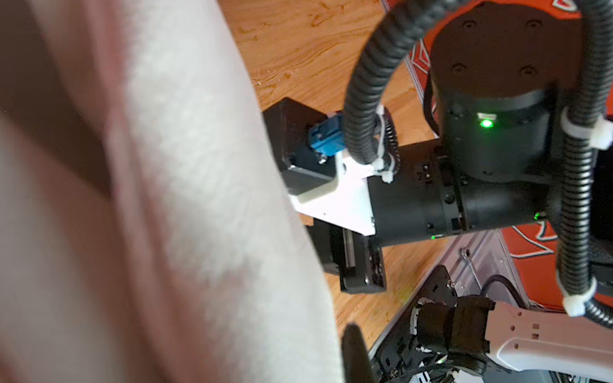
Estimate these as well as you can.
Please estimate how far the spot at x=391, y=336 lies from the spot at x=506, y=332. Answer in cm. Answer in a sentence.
I get 16 cm.
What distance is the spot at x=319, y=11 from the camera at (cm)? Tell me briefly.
56 cm.
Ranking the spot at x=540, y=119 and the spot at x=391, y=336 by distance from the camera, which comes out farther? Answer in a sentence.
The spot at x=391, y=336 is further away.
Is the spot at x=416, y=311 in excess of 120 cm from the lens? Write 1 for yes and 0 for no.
0
